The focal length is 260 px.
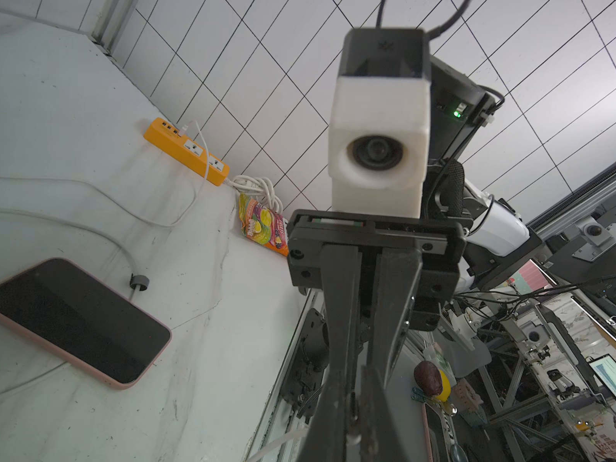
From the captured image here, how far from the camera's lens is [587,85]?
18.49 inches

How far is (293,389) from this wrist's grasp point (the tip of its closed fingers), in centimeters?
38.8

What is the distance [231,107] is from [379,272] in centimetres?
66.5

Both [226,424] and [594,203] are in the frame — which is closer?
[226,424]

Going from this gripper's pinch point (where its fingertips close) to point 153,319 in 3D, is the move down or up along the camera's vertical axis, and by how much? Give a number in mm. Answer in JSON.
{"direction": "down", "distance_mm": 55}

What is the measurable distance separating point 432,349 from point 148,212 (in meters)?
0.915

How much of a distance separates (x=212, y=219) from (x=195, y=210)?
0.111ft

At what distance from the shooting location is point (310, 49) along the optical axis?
0.586 m

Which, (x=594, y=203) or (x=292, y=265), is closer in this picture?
(x=292, y=265)

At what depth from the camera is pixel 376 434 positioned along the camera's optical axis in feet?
0.201

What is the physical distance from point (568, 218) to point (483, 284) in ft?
1.291

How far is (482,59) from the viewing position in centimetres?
49.9

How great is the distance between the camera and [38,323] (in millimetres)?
290

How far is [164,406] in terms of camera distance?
0.316m

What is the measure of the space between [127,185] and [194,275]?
174mm

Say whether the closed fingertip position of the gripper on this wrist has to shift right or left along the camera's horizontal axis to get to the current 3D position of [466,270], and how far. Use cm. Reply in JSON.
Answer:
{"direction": "right", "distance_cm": 25.5}

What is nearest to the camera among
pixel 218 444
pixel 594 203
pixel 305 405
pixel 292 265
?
pixel 292 265

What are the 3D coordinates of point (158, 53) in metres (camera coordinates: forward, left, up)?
(0.669, 0.344, 0.392)

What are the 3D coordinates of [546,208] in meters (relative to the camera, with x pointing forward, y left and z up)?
(0.579, -0.605, 0.054)

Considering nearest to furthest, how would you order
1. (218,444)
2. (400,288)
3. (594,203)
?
(400,288)
(218,444)
(594,203)

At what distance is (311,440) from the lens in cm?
6.3

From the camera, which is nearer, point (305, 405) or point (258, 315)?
point (305, 405)

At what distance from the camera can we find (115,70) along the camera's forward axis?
61.5cm

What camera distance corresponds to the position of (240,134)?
2.288 ft

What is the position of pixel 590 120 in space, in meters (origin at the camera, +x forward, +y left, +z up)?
(0.491, -0.626, 0.231)

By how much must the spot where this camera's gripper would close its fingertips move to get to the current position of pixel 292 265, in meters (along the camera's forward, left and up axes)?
(0.073, 0.022, 0.030)

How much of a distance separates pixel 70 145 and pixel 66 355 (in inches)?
11.63
